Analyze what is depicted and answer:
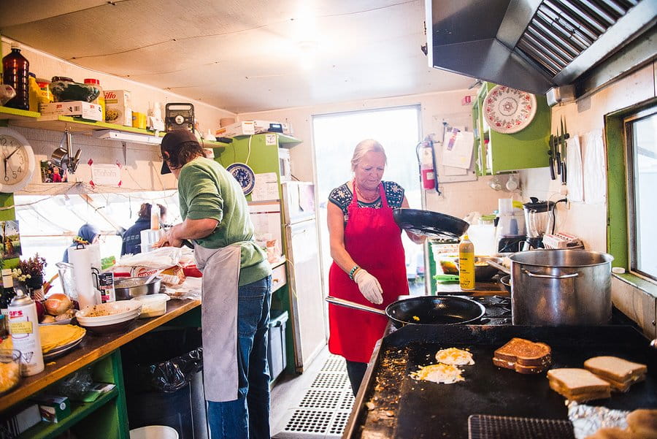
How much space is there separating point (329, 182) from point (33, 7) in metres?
3.60

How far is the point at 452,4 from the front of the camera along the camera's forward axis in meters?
1.42

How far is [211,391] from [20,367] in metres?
0.98

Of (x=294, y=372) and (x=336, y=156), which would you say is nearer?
(x=294, y=372)

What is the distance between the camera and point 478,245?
3553mm

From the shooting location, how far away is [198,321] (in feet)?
8.87

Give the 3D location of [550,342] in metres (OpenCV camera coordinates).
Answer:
(0.70, 0.39, 1.30)

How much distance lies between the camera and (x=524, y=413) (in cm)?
96

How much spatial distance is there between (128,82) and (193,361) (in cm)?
219

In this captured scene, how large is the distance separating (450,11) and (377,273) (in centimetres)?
131

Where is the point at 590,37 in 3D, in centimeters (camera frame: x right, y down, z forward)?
(86, -60, 135)

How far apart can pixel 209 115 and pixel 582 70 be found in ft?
11.2

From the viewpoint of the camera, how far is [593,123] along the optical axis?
1.81 meters

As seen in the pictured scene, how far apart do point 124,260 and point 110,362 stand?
97 centimetres

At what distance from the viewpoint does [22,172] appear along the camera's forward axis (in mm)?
2186

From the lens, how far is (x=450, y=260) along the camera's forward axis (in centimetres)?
249

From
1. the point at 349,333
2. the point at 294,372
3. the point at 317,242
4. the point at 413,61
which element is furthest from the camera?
the point at 317,242

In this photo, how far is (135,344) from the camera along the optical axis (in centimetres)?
253

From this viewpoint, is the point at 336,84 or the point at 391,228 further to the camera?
the point at 336,84

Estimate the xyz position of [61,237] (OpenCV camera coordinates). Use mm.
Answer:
(-1686, 115, 2588)

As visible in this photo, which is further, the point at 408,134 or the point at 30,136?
the point at 408,134

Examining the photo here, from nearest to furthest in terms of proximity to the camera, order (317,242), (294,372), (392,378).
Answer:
1. (392,378)
2. (294,372)
3. (317,242)

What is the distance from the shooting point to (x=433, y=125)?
4.30m
